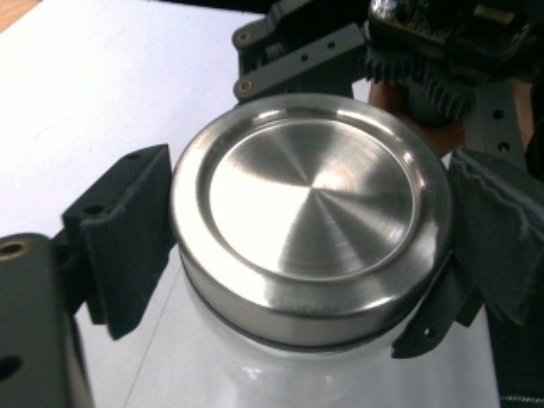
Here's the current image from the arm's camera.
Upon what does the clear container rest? The clear container rests on a white surface.
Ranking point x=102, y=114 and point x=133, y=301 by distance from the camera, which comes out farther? point x=102, y=114
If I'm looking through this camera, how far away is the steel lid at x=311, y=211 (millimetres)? 86
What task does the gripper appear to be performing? Gripping or turning a lid.
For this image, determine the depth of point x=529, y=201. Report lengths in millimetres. 68
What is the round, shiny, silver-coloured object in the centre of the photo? It appears to be a metal lid on a container.
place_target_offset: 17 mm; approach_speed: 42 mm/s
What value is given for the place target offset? The place target offset is given as 17 mm.
